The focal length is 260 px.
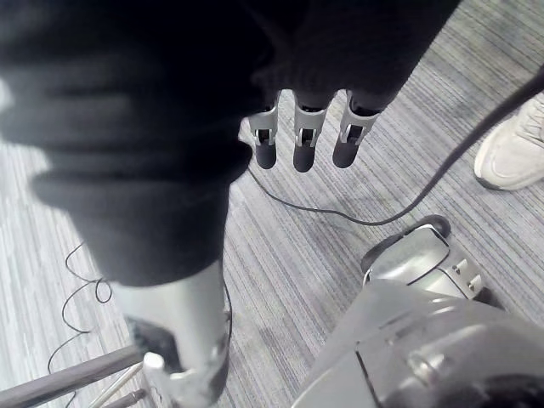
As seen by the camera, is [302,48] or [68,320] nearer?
[302,48]

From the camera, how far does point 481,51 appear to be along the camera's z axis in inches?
18.92

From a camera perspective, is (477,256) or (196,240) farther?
(477,256)

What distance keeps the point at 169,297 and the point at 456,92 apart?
631 millimetres

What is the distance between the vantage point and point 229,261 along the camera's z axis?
0.736 metres

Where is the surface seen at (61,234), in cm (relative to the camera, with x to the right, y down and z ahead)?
(-80.8, 8.3, 101.5)

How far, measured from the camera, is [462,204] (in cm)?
47.8

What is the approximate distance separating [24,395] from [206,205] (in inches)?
17.59

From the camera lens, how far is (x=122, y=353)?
44.6 cm

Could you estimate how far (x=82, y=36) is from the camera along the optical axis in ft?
0.146

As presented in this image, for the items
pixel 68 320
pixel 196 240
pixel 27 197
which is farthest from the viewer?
pixel 27 197

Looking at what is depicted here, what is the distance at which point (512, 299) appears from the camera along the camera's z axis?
16.95 inches

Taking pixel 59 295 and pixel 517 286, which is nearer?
pixel 517 286

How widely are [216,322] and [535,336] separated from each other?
219 millimetres

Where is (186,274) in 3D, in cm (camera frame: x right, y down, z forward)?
(-2.8, 2.1, 9.0)

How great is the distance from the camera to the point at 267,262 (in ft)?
2.214

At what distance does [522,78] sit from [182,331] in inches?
26.29

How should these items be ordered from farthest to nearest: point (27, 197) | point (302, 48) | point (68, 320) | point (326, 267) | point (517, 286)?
point (27, 197) → point (68, 320) → point (326, 267) → point (517, 286) → point (302, 48)

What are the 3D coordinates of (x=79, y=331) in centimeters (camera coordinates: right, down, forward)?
(-67.2, 43.0, 92.2)

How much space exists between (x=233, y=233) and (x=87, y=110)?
0.695m

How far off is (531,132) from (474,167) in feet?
0.328

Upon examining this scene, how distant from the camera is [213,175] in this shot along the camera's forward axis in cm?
6.4

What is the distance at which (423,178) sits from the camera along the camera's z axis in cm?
51.3
